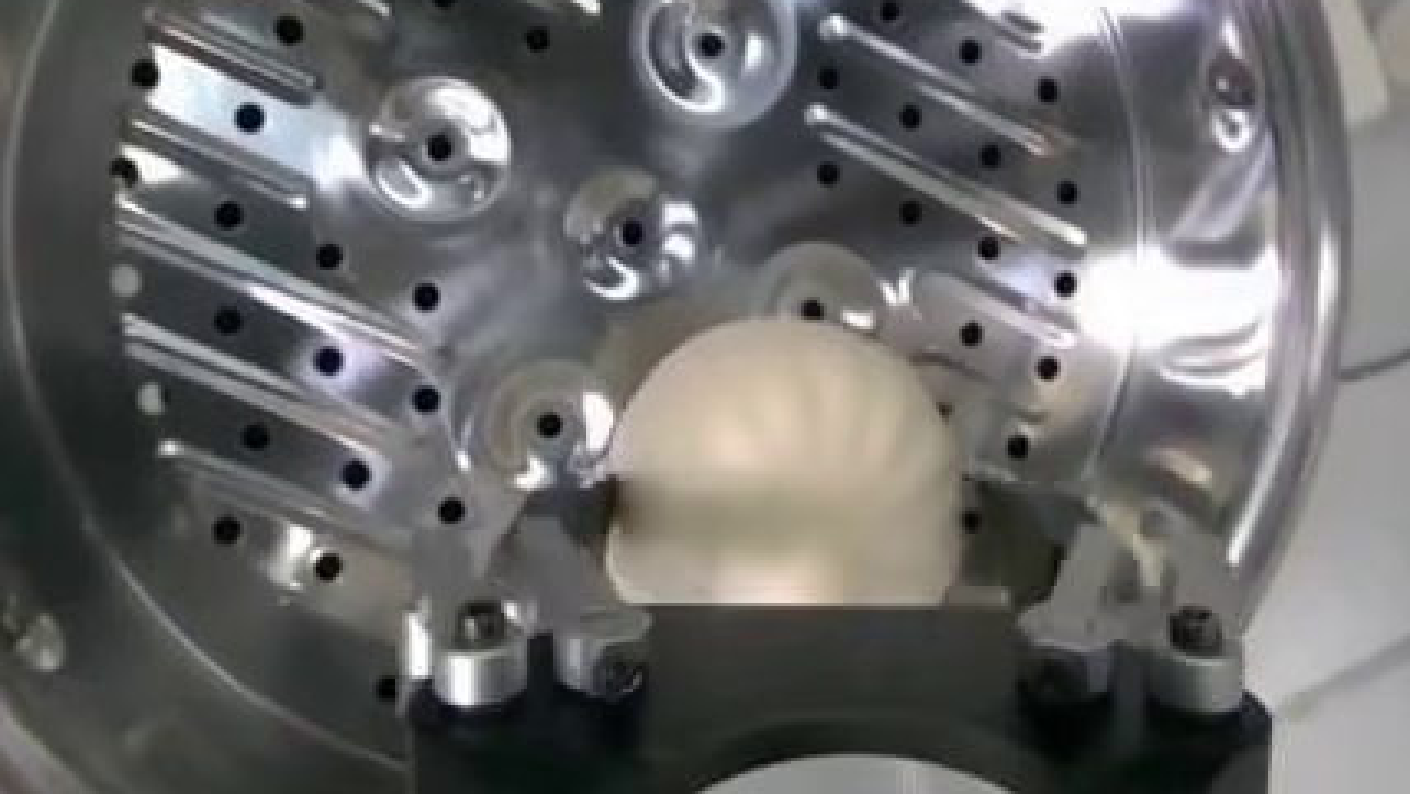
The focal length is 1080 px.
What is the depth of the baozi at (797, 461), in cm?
23.4
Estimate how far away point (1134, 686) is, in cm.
14.9
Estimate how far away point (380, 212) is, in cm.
25.9
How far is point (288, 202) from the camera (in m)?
0.255
